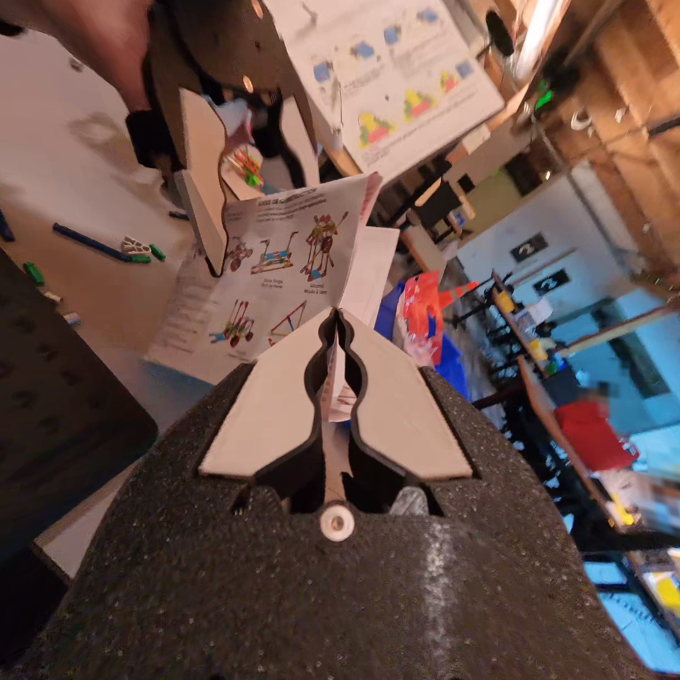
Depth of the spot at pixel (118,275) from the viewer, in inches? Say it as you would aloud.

Ten inches

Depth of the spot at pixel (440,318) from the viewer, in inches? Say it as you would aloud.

Twenty-two inches

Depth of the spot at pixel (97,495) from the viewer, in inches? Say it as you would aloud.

Seven inches

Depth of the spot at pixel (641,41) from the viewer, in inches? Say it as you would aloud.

One hundred thirty-seven inches

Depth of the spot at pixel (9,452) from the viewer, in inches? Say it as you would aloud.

Six inches

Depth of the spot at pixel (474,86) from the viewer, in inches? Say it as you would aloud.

Eighteen inches

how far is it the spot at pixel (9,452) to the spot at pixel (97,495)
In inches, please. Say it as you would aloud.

Two inches

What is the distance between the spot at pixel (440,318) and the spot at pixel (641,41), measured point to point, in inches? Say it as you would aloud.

Two hundred twenty-seven inches

